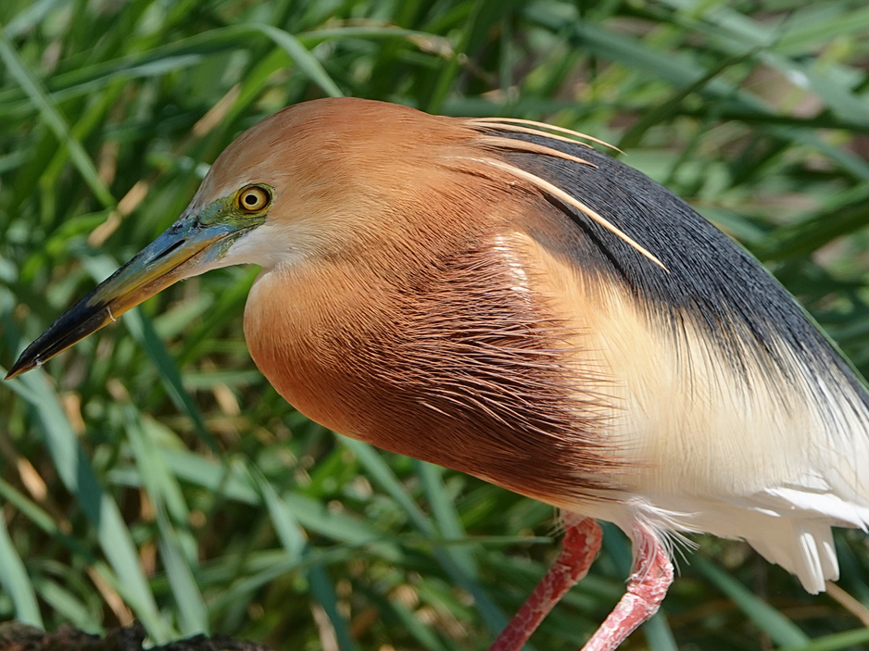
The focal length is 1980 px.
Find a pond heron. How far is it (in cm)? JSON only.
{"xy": [529, 368], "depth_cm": 53.3}
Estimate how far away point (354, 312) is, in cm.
53.6
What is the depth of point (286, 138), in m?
0.542
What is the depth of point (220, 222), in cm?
55.3
